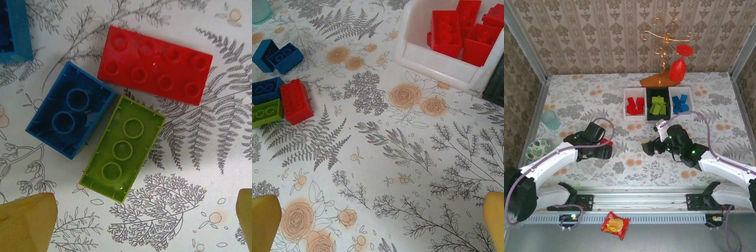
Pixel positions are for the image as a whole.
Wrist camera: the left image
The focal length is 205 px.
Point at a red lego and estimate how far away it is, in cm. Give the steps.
Location: (153, 71)
Opposite edges: (103, 52), (206, 80)
Size in pixels = sqrt((206 - 103)^2 + (80 - 52)^2) = 107 px
True size: about 6.3 cm
Depth = focal length * true size / size in pixels = 205 * 6.3 / 107 = 12.1 cm
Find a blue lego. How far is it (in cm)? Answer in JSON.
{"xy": [69, 116], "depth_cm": 12.4}
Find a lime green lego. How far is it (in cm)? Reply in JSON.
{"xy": [122, 146], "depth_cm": 13.3}
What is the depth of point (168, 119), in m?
0.143
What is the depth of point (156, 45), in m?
0.117
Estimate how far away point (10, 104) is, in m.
0.138
